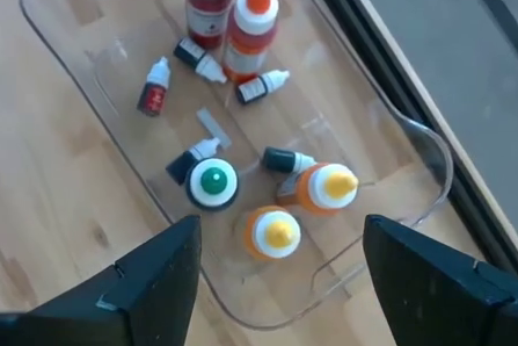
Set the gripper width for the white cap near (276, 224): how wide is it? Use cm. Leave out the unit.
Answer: 2.7
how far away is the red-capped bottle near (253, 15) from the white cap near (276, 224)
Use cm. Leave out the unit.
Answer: 13.2
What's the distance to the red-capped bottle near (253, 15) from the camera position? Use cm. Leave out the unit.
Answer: 23.8
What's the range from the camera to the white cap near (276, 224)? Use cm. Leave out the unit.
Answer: 21.5
